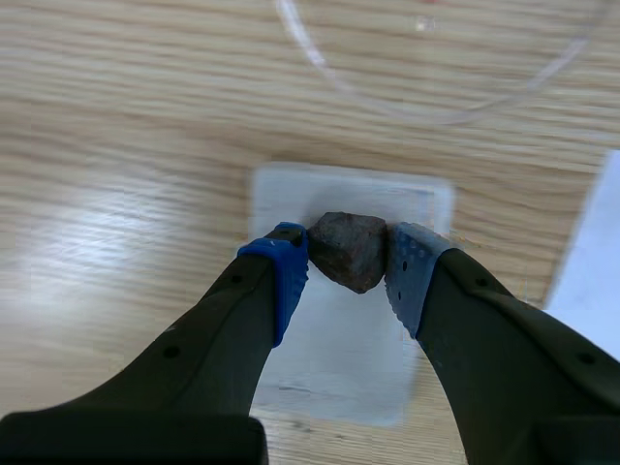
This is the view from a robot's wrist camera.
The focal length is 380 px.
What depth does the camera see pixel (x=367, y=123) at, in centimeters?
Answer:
I'd estimate 12.0 centimeters.
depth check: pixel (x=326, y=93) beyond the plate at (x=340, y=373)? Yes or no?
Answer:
No
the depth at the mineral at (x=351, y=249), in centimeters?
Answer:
Its depth is about 12.9 centimeters.
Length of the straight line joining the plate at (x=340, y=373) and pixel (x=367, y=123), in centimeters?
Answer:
Roughly 9.2 centimeters in a straight line.
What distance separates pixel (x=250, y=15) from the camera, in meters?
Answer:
Maybe 0.111 meters.
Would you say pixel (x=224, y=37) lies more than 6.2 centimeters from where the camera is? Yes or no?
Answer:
Yes
